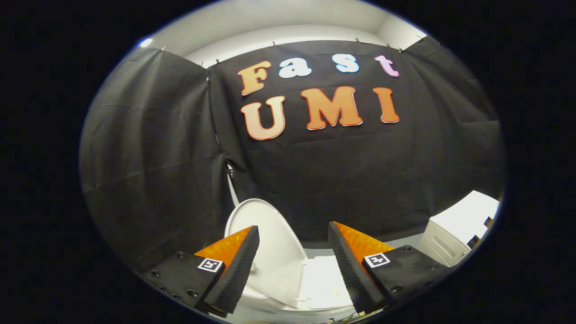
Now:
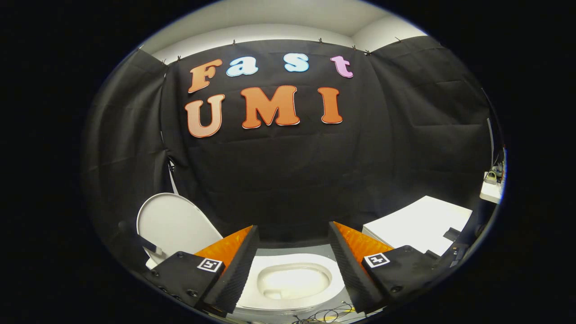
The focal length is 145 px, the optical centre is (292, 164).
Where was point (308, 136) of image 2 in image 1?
[370, 135]
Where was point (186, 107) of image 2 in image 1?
[242, 109]
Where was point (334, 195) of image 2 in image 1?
[394, 194]
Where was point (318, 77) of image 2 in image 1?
[369, 77]
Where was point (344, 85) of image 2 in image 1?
[394, 84]
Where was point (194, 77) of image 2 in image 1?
[245, 79]
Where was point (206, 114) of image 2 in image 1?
[266, 116]
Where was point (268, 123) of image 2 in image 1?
[332, 124]
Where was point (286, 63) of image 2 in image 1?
[336, 64]
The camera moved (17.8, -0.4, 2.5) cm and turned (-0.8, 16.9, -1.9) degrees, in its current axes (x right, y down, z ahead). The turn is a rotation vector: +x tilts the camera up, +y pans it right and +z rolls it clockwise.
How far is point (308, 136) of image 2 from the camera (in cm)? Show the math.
Match in image 1: (370, 135)
Lens distortion: too large to triangulate
Estimated depth ≈ 102.5 cm
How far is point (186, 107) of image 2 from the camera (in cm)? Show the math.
Match in image 1: (242, 109)
Lens distortion: too large to triangulate
Estimated depth ≈ 83.9 cm
